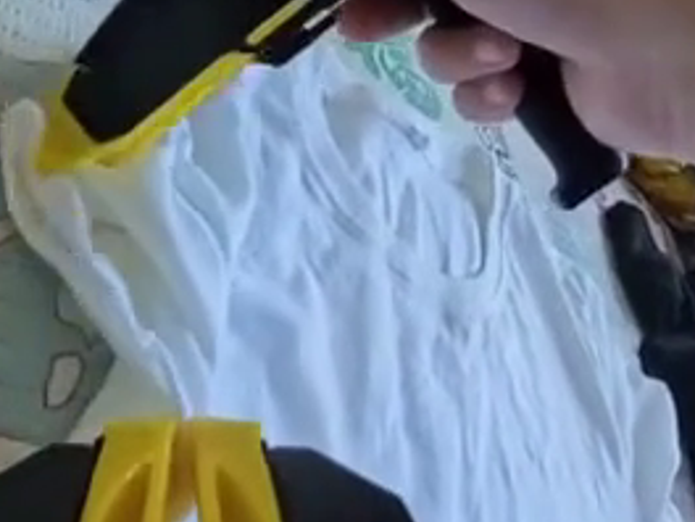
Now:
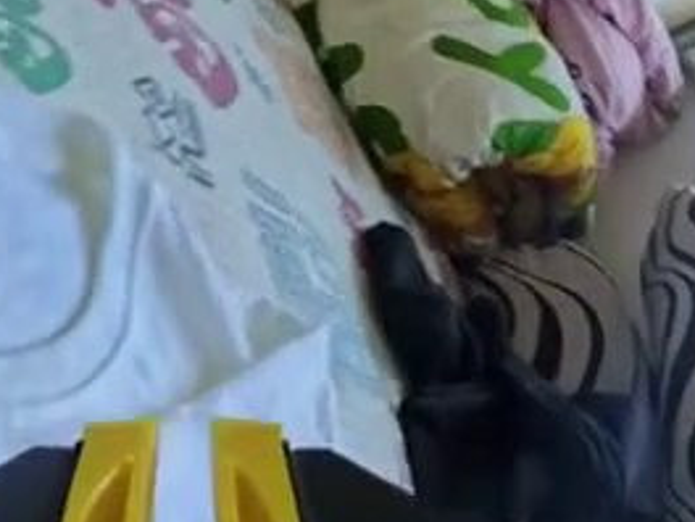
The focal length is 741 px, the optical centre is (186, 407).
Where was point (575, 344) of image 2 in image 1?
out of view
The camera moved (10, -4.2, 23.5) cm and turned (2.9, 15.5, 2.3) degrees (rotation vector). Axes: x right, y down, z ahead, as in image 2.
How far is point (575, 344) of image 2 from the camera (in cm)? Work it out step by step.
Match in image 1: out of view, so can't triangulate
Estimated depth ≈ 99.9 cm
